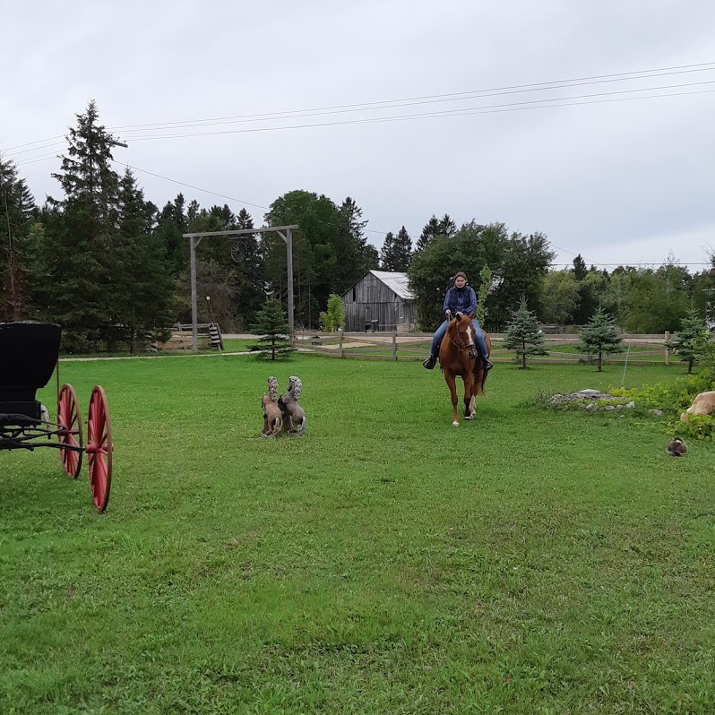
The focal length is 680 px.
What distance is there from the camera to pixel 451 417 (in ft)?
35.9

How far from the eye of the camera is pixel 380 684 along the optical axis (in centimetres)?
283

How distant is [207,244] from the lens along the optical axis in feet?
185

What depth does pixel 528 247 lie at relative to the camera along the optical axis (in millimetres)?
41081

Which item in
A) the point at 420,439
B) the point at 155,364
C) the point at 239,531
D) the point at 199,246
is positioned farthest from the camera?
the point at 199,246

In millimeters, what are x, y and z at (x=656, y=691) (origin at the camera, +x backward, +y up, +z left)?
(-2774, -1388, -1243)

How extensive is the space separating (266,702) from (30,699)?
97cm

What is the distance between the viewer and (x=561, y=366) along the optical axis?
72.1 ft

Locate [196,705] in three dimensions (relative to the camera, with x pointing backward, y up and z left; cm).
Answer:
(-267, -140, 65)

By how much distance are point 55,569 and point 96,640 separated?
3.84 ft

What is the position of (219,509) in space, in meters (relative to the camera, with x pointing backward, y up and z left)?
(-5.60, -1.27, 1.15)

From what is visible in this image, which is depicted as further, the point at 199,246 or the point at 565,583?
the point at 199,246

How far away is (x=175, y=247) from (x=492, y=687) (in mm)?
55200

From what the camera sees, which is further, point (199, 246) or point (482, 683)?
point (199, 246)

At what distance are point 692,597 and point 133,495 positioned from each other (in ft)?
14.9

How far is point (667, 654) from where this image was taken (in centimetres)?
311

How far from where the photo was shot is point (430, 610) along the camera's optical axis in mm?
3585

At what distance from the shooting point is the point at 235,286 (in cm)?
5396

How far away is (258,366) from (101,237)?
1137 cm

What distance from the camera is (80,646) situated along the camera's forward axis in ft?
10.3

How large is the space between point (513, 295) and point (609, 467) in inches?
1336

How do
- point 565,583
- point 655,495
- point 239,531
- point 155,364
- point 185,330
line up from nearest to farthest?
point 565,583, point 239,531, point 655,495, point 155,364, point 185,330

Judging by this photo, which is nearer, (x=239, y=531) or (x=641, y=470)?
(x=239, y=531)
